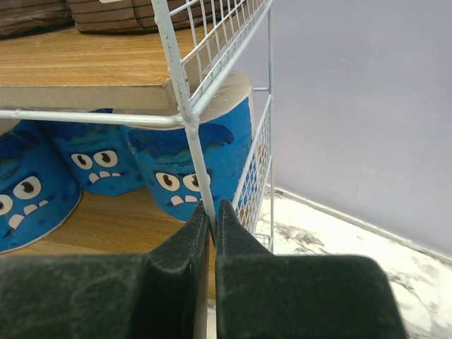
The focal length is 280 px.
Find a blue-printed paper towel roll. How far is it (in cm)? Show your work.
Position in the image: (39, 192)
Edge pixels: (40, 132), (40, 236)
Size in pixels = 236 - 132 = 104 px
True size ~ 9.9 cm
Distance from the camera = focal length * true size / size in pixels = 280 * 9.9 / 104 = 26.7 cm
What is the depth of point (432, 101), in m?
0.347
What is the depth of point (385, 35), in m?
0.335
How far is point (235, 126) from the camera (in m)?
0.202
